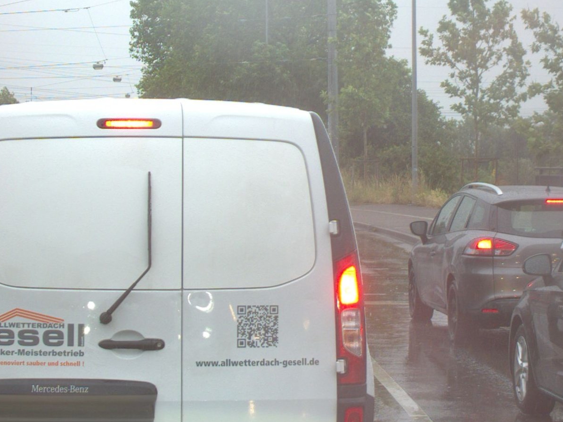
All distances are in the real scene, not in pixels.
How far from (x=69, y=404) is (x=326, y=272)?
103 cm

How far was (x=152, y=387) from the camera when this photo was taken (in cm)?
574

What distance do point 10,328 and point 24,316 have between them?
0.07m

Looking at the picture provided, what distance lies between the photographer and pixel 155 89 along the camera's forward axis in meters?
5.74

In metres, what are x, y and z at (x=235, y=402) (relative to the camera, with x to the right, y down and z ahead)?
(-0.17, 0.68, 5.76)

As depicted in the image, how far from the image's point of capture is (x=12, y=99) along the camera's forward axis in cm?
573

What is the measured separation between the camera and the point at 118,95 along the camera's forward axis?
5.78 metres

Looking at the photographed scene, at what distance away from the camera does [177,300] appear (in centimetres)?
576

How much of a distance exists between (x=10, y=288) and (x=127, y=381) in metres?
0.54

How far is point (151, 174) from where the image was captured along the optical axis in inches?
229

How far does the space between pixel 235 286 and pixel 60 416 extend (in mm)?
780

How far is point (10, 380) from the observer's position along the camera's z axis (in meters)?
5.74

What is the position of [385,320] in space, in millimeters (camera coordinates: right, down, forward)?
(375, 394, 5839)

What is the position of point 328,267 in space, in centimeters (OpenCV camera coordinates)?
(17, 20, 585)

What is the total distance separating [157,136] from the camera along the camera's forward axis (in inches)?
230

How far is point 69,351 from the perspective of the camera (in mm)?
5737

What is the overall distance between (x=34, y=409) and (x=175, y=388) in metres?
0.51

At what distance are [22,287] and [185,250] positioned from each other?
0.60m
